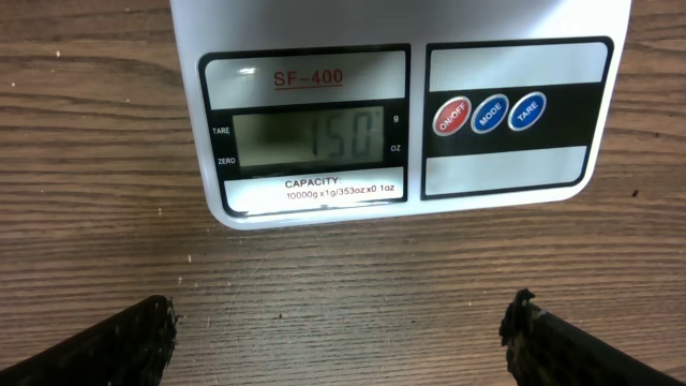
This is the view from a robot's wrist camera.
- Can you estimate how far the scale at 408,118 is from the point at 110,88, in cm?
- 11.0 cm.
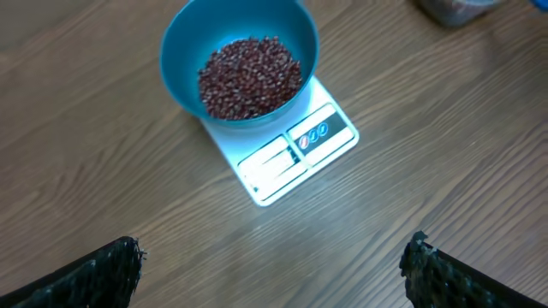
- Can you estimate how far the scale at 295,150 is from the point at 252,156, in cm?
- 5.5 cm.
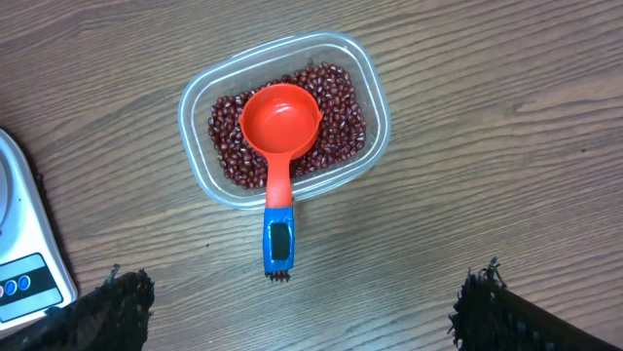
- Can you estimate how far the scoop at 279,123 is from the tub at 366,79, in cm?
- 8.1 cm.
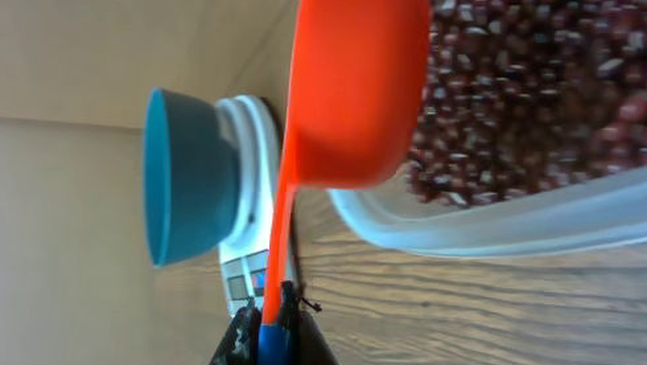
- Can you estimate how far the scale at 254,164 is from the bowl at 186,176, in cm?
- 6.2 cm.
